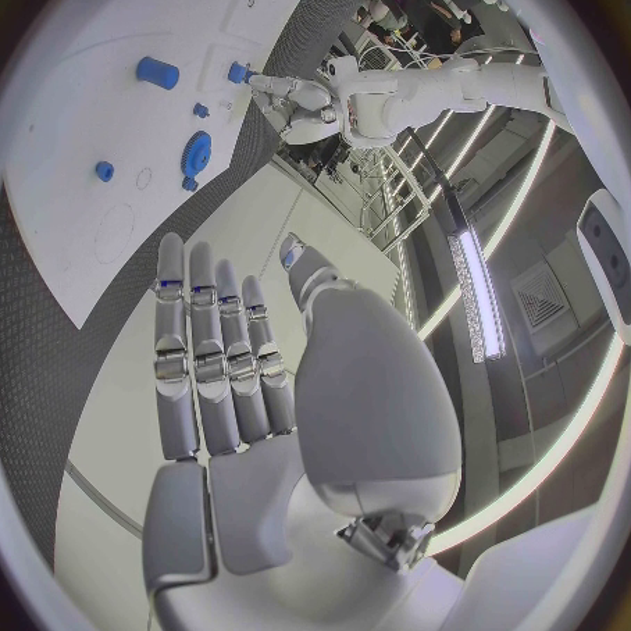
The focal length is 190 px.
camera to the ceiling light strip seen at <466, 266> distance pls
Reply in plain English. It's about 1.6 ft away.
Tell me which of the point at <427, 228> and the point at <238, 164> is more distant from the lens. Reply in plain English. The more distant is the point at <427, 228>.
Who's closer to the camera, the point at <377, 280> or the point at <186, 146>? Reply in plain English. The nearer one is the point at <186, 146>.
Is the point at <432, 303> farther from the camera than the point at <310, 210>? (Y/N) Y
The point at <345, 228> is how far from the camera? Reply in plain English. Close to 4.2 ft.
